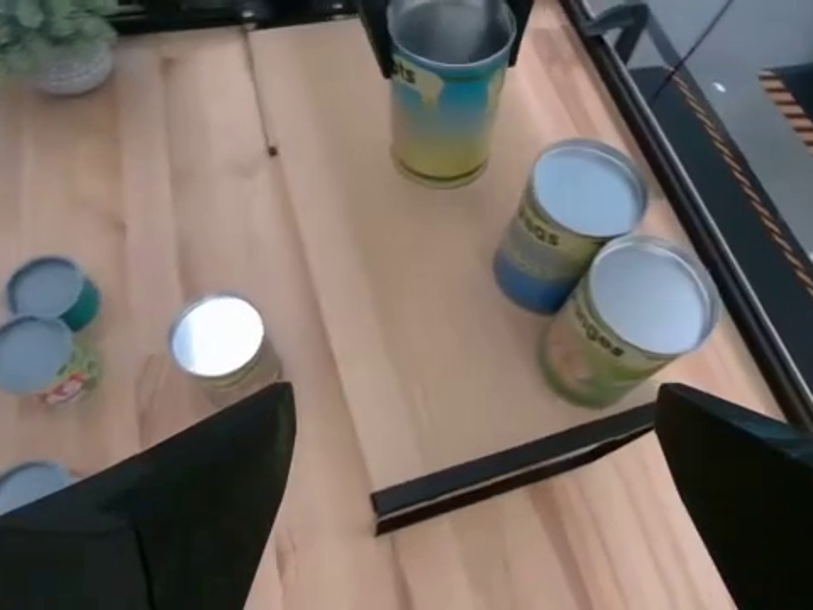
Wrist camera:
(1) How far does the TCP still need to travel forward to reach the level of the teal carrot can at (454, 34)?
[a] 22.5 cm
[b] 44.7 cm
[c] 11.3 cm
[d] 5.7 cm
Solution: [a] 22.5 cm
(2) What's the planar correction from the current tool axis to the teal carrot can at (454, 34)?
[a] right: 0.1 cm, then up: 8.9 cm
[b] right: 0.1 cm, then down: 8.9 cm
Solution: [a] right: 0.1 cm, then up: 8.9 cm
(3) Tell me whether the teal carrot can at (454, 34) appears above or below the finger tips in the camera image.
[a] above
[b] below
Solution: [a] above
